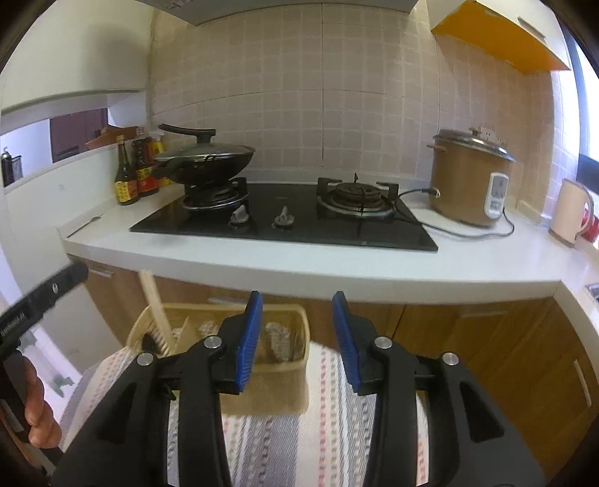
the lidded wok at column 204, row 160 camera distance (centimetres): 49
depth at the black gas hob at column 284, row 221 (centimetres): 47
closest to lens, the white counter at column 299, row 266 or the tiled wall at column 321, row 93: white counter
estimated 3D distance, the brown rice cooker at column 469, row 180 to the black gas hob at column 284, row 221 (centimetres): 49
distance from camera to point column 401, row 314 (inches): 15
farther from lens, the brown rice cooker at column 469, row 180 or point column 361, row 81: point column 361, row 81
